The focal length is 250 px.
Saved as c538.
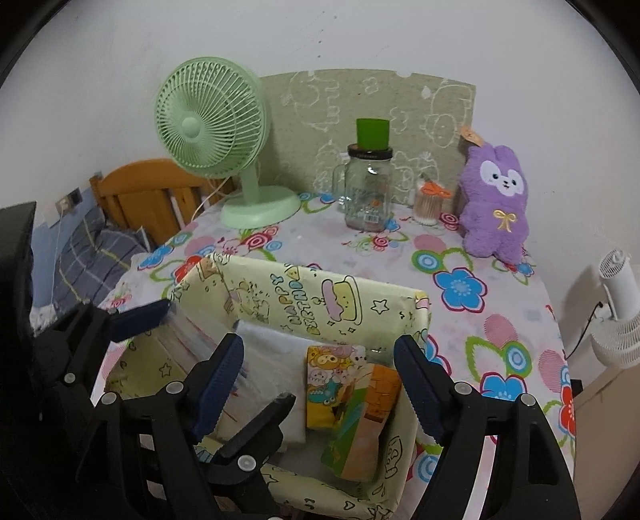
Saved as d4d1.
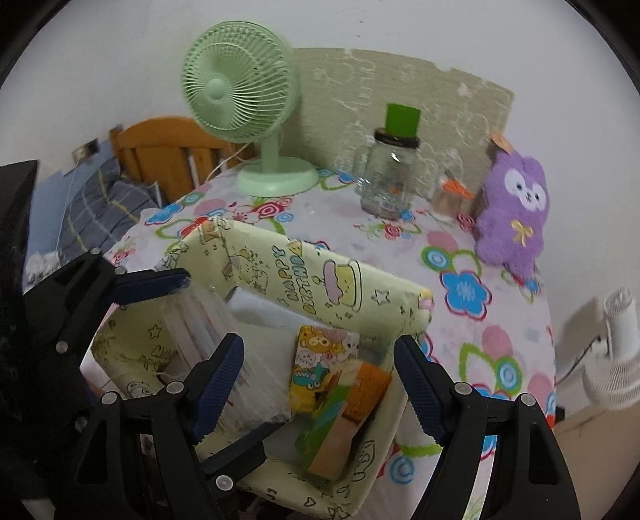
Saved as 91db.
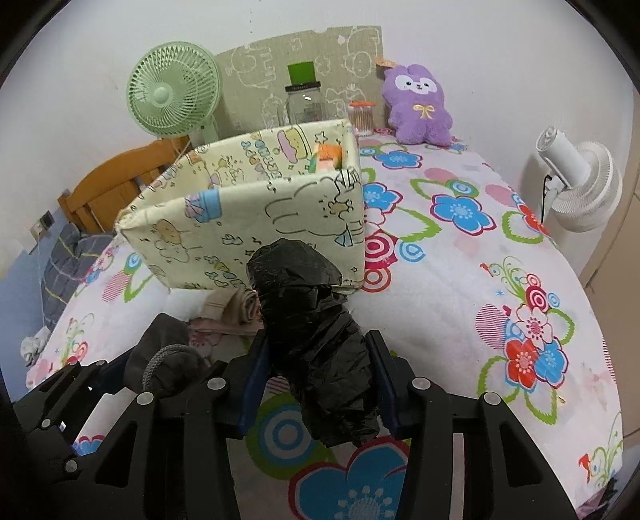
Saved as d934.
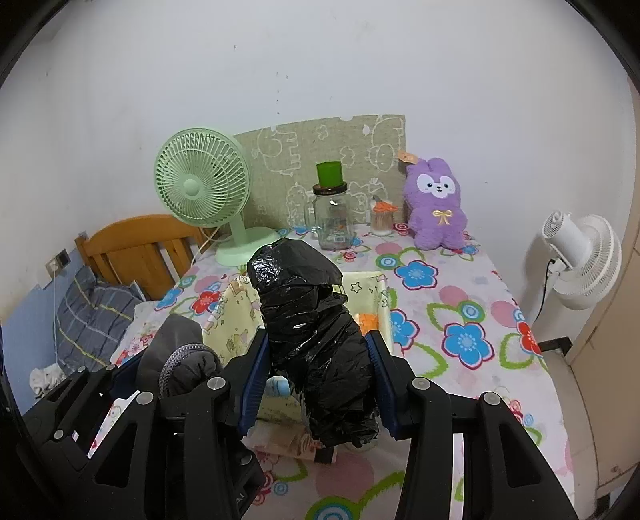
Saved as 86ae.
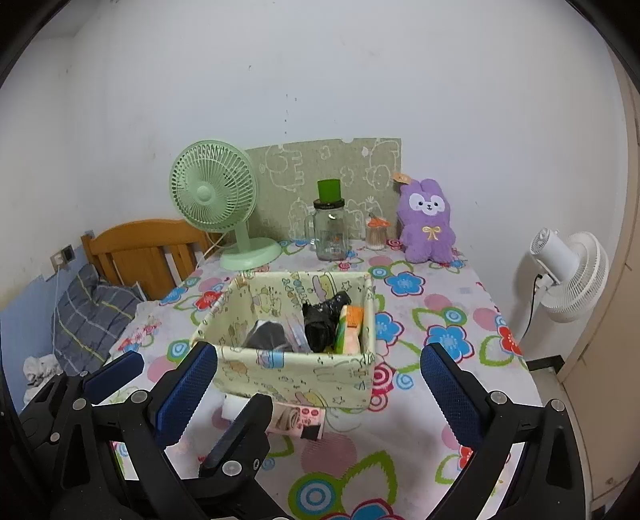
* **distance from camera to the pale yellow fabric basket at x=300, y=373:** 224 millimeters
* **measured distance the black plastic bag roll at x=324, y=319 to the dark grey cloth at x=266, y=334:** 67 millimeters
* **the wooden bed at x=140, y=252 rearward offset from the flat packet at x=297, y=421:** 592 millimeters
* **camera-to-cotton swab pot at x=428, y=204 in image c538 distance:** 396 millimeters
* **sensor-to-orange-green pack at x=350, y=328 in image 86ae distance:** 259 millimeters
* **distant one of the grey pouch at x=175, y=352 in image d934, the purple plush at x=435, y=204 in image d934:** The purple plush
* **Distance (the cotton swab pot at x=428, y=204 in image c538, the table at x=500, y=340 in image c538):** 265 millimeters
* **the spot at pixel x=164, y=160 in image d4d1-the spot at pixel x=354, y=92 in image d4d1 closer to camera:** The spot at pixel x=354, y=92 in image d4d1
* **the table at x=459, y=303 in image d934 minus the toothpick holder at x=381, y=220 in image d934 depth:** -195 millimeters
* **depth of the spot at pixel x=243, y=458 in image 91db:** 114 millimeters
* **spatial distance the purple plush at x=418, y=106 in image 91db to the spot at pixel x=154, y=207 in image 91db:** 477 millimeters
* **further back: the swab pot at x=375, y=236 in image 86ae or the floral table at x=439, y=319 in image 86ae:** The swab pot
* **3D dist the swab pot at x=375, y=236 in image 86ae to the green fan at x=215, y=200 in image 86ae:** 385 millimeters
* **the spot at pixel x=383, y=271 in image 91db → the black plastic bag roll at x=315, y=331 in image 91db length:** 116 millimeters
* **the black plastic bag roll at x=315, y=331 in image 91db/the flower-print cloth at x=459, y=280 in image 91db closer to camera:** The black plastic bag roll
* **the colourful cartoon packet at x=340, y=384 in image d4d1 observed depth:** 129 millimeters
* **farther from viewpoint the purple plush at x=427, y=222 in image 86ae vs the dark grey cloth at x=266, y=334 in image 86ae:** The purple plush
